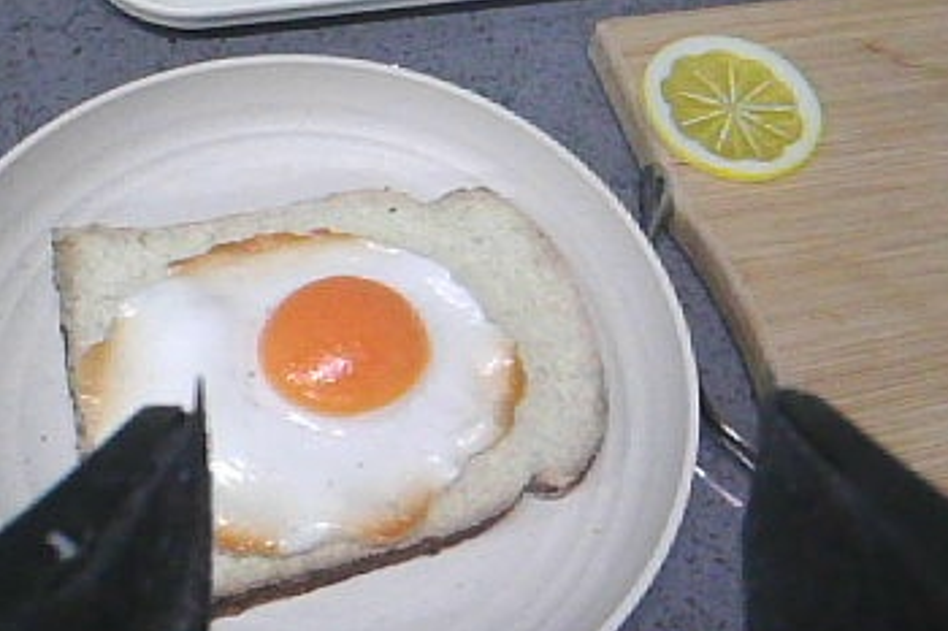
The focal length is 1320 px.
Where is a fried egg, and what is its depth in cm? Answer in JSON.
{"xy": [353, 369], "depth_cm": 32.8}
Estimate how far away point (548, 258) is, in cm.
36.7
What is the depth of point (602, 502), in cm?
33.8
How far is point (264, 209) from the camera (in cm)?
36.3
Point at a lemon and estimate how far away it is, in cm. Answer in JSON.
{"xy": [732, 109], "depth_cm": 41.9}
